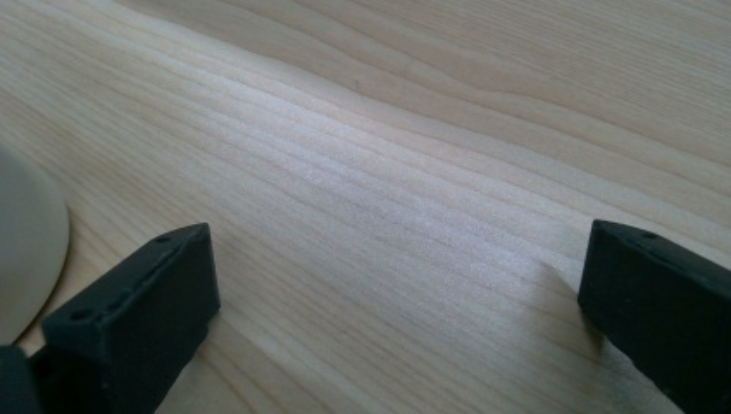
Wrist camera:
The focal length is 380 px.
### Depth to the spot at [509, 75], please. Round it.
13 cm

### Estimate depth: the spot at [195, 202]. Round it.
11 cm

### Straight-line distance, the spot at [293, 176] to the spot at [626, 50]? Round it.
13 cm

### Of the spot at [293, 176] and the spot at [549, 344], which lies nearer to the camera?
the spot at [549, 344]

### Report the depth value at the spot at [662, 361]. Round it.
6 cm

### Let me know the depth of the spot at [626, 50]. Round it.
14 cm

